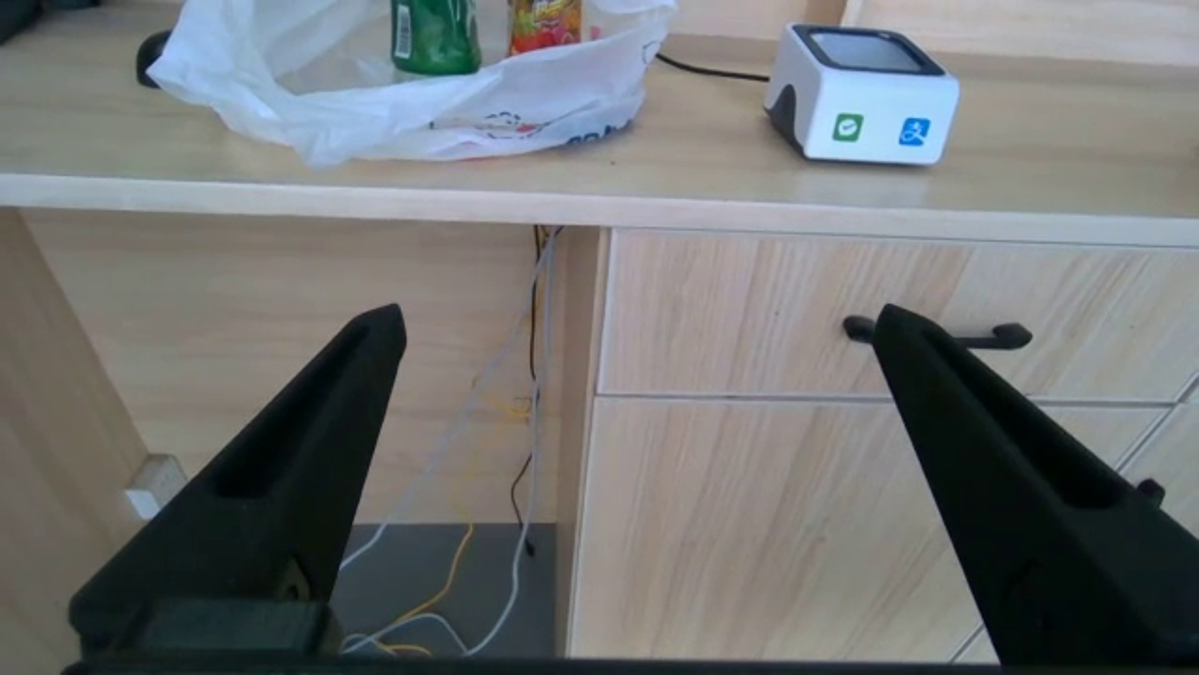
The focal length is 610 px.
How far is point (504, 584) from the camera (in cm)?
116.9
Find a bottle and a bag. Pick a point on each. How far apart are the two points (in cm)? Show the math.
Bottle: at (435, 29), depth ≈ 44.4 cm
Bag: at (248, 53), depth ≈ 31.3 cm
Difference across the image ≈ 10.4 cm
Depth difference = 44.4 - 31.3 = 13.1 cm
Distance = √(difference across the image² + depth difference²) = √(10.4² + 13.1²) = 16.7 cm
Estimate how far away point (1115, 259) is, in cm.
39.5
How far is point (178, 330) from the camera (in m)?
0.962
